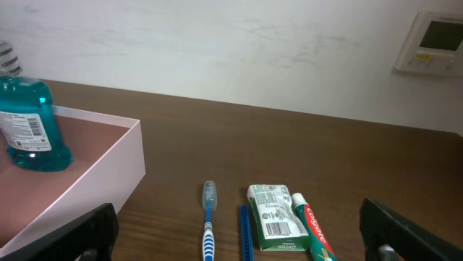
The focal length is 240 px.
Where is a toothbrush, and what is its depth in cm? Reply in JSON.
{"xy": [210, 194], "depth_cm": 30.5}
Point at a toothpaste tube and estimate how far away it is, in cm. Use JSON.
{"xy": [319, 246], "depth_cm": 25.5}
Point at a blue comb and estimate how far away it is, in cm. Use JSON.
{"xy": [247, 233], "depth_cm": 27.3}
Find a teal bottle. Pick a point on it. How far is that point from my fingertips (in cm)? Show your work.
Where the fingertips would meet: at (228, 216), depth ≈ 9.5 cm
Teal bottle: at (39, 152), depth ≈ 31.6 cm
Ahead = object depth − fingertip depth = 31.6 − 9.5 = 22.1 cm
Right of the fingertips ≈ -25.8 cm
Down from the fingertips ≈ -0.4 cm
Distance = √(ahead² + right² + down²) = √(22.1² + (-25.8)² + (-0.4)²) = 34.0 cm
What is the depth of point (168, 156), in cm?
39.9
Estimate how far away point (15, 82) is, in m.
0.270
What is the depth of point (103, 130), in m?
0.323
